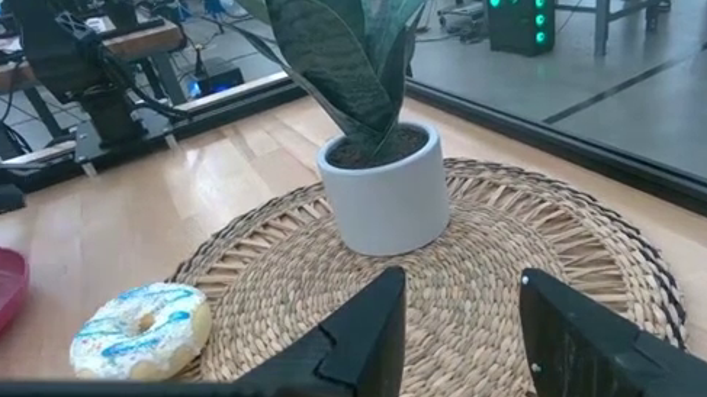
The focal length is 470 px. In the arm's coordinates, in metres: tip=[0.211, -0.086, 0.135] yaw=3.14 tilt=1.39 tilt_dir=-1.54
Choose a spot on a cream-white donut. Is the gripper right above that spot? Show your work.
Cream-white donut: at (140, 339)
Going straight down, the gripper lands: below the image
Gap right in the image: about -0.206 m
Gap up in the image: about 0.125 m
Image right, in the arm's axes = (cos(yaw), sin(yaw)) = (cos(3.14), sin(3.14)) = (-1.000, 0.002)
Image up, in the arm's axes = (-sin(yaw), cos(yaw)) = (-0.002, -1.000)
Move = gap right * image right + gap up * image up = -0.206 * (-1.000, 0.002) + 0.125 * (-0.002, -1.000) = (0.206, -0.125) m
Goal = tip + move = (0.211, -0.086) + (0.206, -0.125) = (0.417, -0.211) m
Distance to move = sqrt(0.206^2 + (-0.125)^2) = 0.241 m
Lined up (within 0.02 m)? 0.241 >= 0.02, so no
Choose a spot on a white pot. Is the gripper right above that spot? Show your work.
White pot: at (388, 199)
Going straight down, the gripper lands: below the image
Gap right in the image: about -0.047 m
Gap up in the image: about 0.214 m
Image right, in the arm's axes = (cos(yaw), sin(yaw)) = (cos(3.14), sin(3.14)) = (-1.000, 0.002)
Image up, in the arm's axes = (-sin(yaw), cos(yaw)) = (-0.002, -1.000)
Move = gap right * image right + gap up * image up = -0.047 * (-1.000, 0.002) + 0.214 * (-0.002, -1.000) = (0.047, -0.214) m
Goal = tip + move = (0.211, -0.086) + (0.047, -0.214) = (0.258, -0.300) m
Distance to move = sqrt(0.047^2 + (-0.214)^2) = 0.219 m
Lined up (within 0.02 m)? 0.219 >= 0.02, so no
